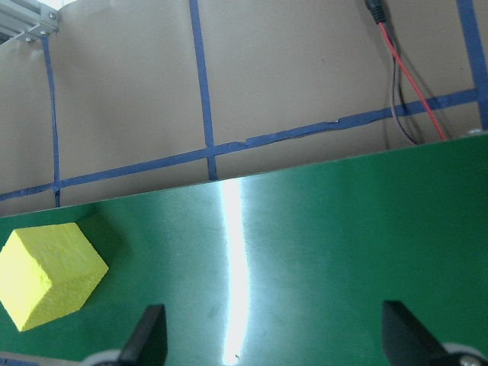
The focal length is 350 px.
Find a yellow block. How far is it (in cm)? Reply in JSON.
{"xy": [49, 274], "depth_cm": 28.2}
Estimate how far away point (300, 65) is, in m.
0.32
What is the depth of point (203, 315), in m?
0.27
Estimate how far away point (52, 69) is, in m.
0.48
